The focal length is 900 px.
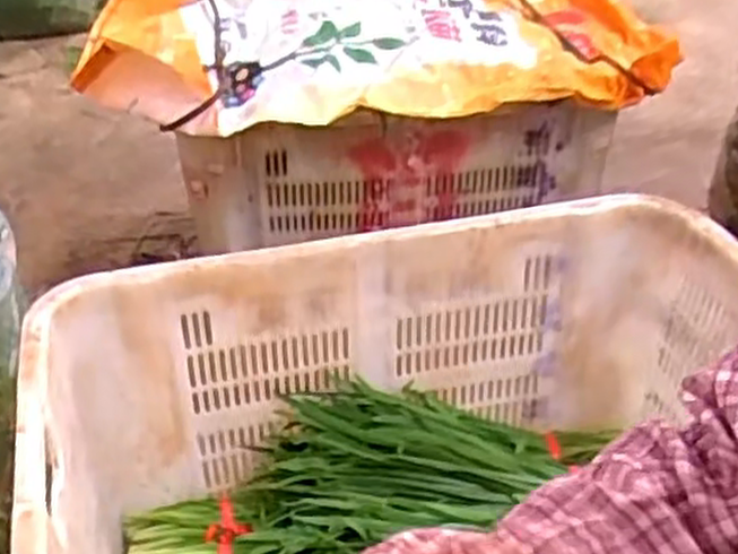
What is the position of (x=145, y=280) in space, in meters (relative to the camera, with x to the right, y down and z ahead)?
(-0.210, 0.004, 0.841)

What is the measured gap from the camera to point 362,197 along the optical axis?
1.26 metres

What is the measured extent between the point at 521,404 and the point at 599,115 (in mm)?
431

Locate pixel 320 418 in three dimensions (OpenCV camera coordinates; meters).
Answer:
(-0.052, 0.150, 0.947)

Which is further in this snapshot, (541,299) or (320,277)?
(541,299)

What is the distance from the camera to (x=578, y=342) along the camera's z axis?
1022 millimetres

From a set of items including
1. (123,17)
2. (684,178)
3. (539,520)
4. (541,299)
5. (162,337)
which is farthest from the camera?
(684,178)

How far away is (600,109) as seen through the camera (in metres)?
1.22

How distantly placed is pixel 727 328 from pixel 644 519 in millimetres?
706

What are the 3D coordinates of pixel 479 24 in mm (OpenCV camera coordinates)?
(152, -348, 1288)

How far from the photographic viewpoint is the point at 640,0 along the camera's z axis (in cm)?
245.6

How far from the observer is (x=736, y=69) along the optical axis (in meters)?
2.10

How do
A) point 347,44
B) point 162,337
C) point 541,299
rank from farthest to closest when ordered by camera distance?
point 347,44, point 541,299, point 162,337

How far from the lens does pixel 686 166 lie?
1.81 metres

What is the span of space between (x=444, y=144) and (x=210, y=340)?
0.47 meters

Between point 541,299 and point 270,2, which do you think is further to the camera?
point 270,2

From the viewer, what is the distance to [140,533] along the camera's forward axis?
931mm

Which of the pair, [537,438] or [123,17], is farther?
[123,17]

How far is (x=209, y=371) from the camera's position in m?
0.93

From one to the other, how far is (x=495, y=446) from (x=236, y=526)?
291mm

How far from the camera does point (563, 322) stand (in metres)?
1.01

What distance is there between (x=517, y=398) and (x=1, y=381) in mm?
564

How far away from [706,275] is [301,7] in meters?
0.79
